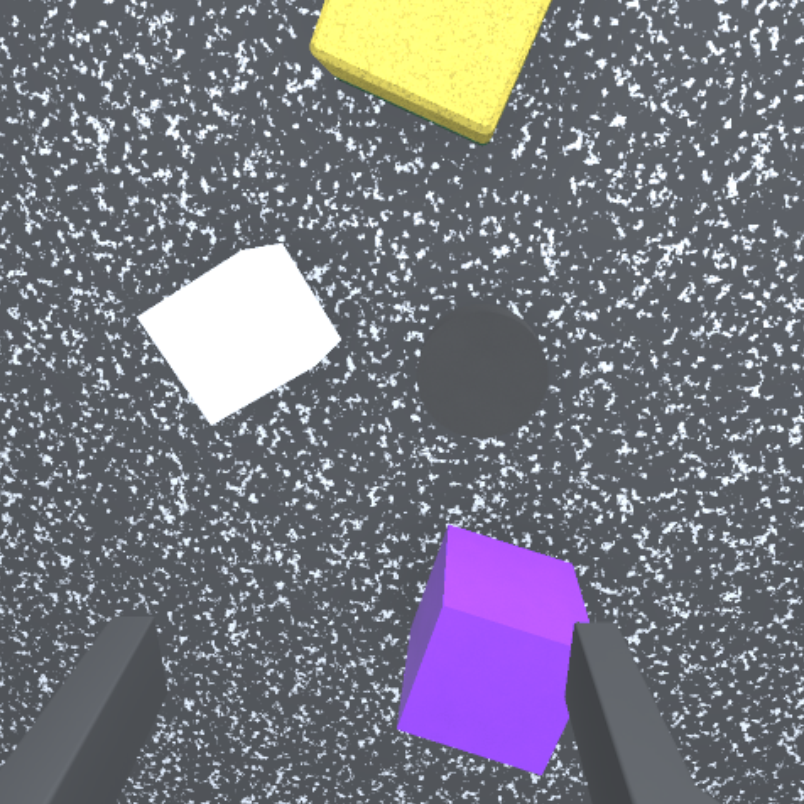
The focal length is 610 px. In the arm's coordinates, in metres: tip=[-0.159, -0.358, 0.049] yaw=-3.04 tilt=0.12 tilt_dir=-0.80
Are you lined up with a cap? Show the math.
Cap: pixel (482, 372)
Where the gripper would land: (415, 442)
Offset right in the picture: about 0.023 m
Offset up in the picture: about 0.033 m
Picture right, in the arm's axes = (cos(yaw), sin(yaw)) = (cos(-3.04), sin(-3.04)) = (-0.995, -0.101)
Picture up, in the arm's axes = (-sin(yaw), cos(yaw)) = (0.101, -0.995)
Move = offset right * picture right + offset up * picture up = 0.023 * (-0.995, -0.101) + 0.033 * (0.101, -0.995) = (-0.020, -0.035) m
Goal = tip + move = (-0.159, -0.358) + (-0.020, -0.035) = (-0.179, -0.393) m
Distance to move = sqrt((-0.020)^2 + (-0.035)^2) = 0.040 m
Lined up (within 0.02 m)? 0.040 >= 0.02, so no
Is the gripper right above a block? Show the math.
Block: pixel (240, 330)
Where the gripper would land: (415, 442)
Offset right in the picture: about -0.050 m
Offset up in the picture: about 0.049 m
Picture right, in the arm's axes = (cos(yaw), sin(yaw)) = (cos(-3.04), sin(-3.04)) = (-0.995, -0.101)
Picture up, in the arm's axes = (-sin(yaw), cos(yaw)) = (0.101, -0.995)
Move = offset right * picture right + offset up * picture up = -0.050 * (-0.995, -0.101) + 0.049 * (0.101, -0.995) = (0.055, -0.044) m
Goal = tip + move = (-0.159, -0.358) + (0.055, -0.044) = (-0.104, -0.402) m
Distance to move = sqrt(0.055^2 + (-0.044)^2) = 0.070 m
Lined up (within 0.02 m)? 0.070 >= 0.02, so no
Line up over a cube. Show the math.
Cube: pixel (492, 651)
Where the gripper would land: (415, 442)
Offset right in the picture: about 0.029 m
Offset up in the picture: about -0.049 m
Picture right, in the arm's axes = (cos(yaw), sin(yaw)) = (cos(-3.04), sin(-3.04)) = (-0.995, -0.101)
Picture up, in the arm's axes = (-sin(yaw), cos(yaw)) = (0.101, -0.995)
Move = offset right * picture right + offset up * picture up = 0.029 * (-0.995, -0.101) + (-0.049) * (0.101, -0.995) = (-0.034, 0.046) m
Goal = tip + move = (-0.159, -0.358) + (-0.034, 0.046) = (-0.193, -0.312) m
Distance to move = sqrt((-0.034)^2 + 0.046^2) = 0.057 m
Already lined up (within 0.02 m)? 0.057 >= 0.02, so no
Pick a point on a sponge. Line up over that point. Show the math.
Sponge: pixel (445, 5)
Where the gripper would land: (415, 442)
Offset right in the picture: about 0.009 m
Offset up in the picture: about 0.138 m
Picture right, in the arm's axes = (cos(yaw), sin(yaw)) = (cos(-3.04), sin(-3.04)) = (-0.995, -0.101)
Picture up, in the arm's axes = (-sin(yaw), cos(yaw)) = (0.101, -0.995)
Move = offset right * picture right + offset up * picture up = 0.009 * (-0.995, -0.101) + 0.138 * (0.101, -0.995) = (0.005, -0.138) m
Goal = tip + move = (-0.159, -0.358) + (0.005, -0.138) = (-0.154, -0.496) m
Distance to move = sqrt(0.005^2 + (-0.138)^2) = 0.138 m
Already lined up (within 0.02 m)? 0.138 >= 0.02, so no
